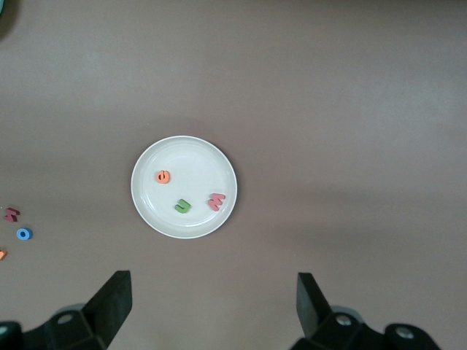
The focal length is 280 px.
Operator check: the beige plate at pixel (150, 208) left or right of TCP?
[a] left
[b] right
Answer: [a] left
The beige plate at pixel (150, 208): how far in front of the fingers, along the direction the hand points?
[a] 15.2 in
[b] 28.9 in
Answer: [a] 15.2 in
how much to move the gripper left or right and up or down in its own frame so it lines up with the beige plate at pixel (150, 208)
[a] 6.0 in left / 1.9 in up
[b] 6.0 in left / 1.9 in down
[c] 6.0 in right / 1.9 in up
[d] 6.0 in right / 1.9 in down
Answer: [b] 6.0 in left / 1.9 in down
